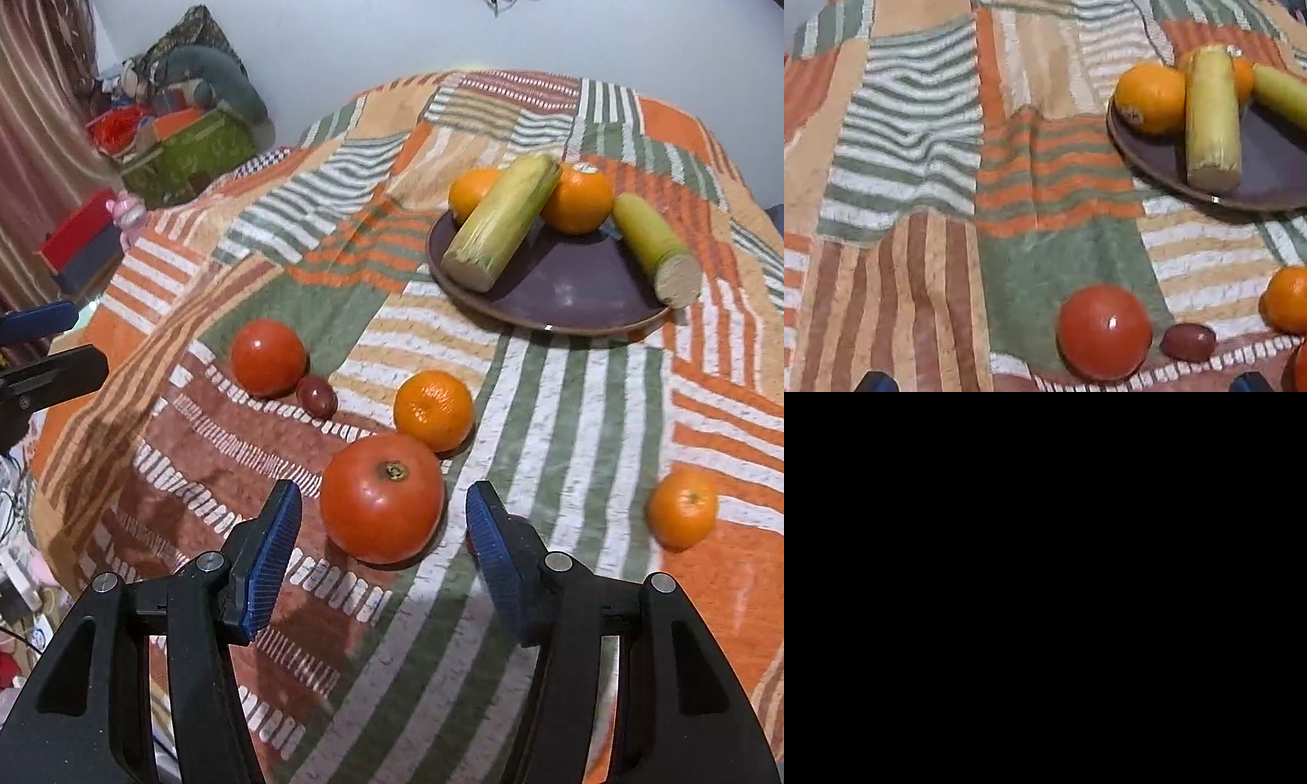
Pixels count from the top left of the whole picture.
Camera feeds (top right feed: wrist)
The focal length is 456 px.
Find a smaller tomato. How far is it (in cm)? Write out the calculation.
Pixel: (1103, 332)
Endpoints: (1104, 284), (1104, 384)
Span in pixels = 384 - 284 = 100 px
True span ≈ 4.8 cm
Distance = focal length × true span / span in pixels = 456 × 4.8 / 100 = 21.9 cm
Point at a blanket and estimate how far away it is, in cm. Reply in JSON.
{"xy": [917, 236], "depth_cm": 24.3}
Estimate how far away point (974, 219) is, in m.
0.280
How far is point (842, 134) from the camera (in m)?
0.295
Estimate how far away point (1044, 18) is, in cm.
45.1
